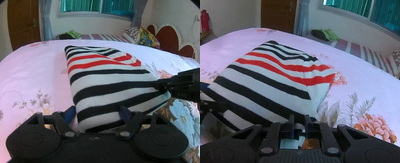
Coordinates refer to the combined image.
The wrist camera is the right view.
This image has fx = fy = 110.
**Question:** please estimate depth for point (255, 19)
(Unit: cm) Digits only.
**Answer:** 190.3

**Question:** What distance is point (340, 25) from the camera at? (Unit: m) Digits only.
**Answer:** 1.486

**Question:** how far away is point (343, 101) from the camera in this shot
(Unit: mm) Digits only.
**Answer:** 222

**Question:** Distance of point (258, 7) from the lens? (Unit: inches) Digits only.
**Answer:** 70.5

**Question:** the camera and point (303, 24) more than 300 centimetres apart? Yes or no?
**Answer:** No.

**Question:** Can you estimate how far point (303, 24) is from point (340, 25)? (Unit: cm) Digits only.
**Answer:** 57.2

